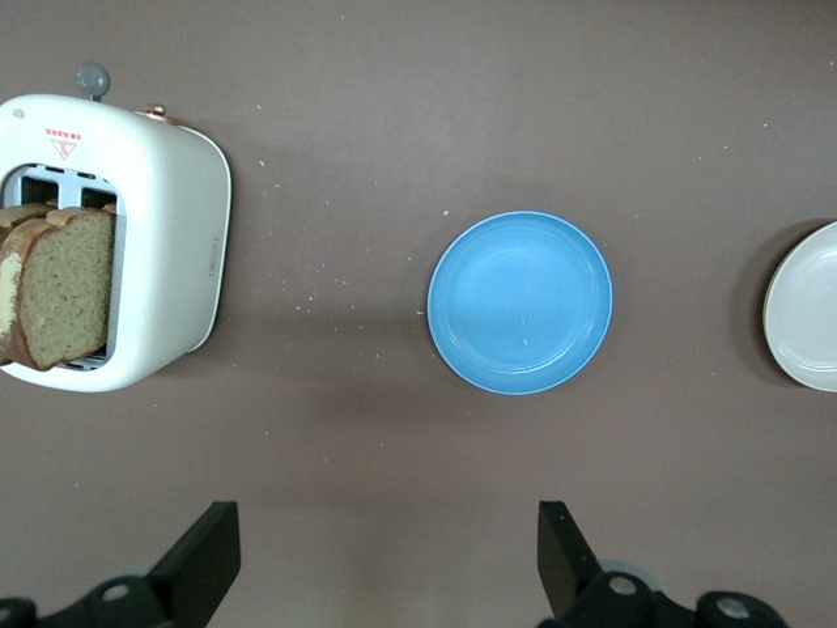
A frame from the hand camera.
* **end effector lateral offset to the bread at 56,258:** left 232 mm
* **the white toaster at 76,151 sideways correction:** left 239 mm
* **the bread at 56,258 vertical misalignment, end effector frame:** up 88 mm
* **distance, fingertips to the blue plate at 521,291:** 415 mm
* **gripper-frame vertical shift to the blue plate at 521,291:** up 59 mm
